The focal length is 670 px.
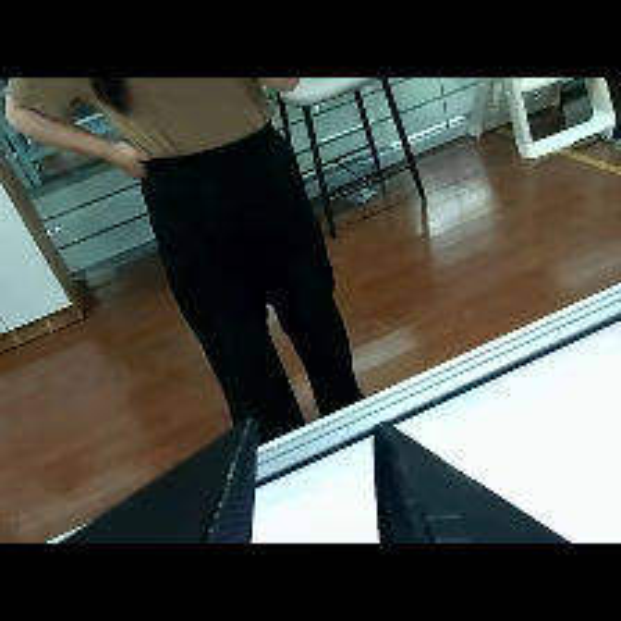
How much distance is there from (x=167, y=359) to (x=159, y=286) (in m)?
0.715

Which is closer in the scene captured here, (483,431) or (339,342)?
(483,431)

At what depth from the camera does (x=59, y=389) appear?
8.970 feet

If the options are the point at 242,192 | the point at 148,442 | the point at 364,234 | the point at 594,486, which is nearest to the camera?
the point at 594,486

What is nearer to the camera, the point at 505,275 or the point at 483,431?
the point at 483,431

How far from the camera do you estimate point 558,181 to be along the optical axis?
3140 mm

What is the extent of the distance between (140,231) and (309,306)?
7.395 ft

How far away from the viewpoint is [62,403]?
263.5 cm

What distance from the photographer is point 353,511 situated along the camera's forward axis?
2.574ft

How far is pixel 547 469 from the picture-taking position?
750 millimetres

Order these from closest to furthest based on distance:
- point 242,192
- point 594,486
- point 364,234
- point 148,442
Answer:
point 594,486 → point 242,192 → point 148,442 → point 364,234

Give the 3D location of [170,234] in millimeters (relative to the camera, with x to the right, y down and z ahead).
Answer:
(-254, -183, 1339)

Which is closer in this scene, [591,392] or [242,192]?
[591,392]

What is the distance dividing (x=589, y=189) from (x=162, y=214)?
2322mm

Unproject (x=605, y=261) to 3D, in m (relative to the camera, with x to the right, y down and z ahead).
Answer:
(1.140, -0.233, 2.451)

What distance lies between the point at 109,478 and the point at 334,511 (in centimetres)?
153.4

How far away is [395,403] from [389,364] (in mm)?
1387

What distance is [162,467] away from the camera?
212.6cm

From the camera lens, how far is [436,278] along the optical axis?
106.18 inches

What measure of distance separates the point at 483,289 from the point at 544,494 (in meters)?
1.881

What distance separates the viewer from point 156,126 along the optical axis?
1.226 meters

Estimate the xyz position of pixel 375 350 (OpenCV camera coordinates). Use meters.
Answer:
(0.284, 0.093, 2.393)

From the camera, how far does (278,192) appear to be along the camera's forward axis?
1359 mm
